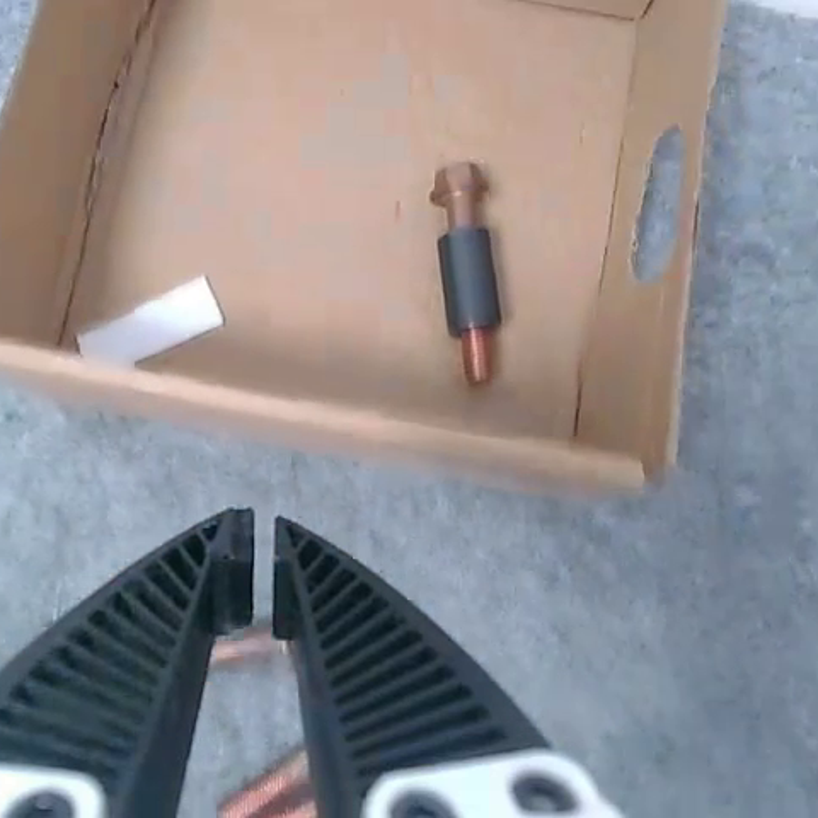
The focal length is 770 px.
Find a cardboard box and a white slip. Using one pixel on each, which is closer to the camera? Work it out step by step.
Cardboard box: pixel (266, 418), depth ≈ 19.6 cm
White slip: pixel (149, 322), depth ≈ 26.9 cm
Comparison: 19.6 < 26.9
Closer: cardboard box
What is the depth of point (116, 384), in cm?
19.9
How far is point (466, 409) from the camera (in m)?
0.260
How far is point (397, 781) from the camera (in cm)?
7.6
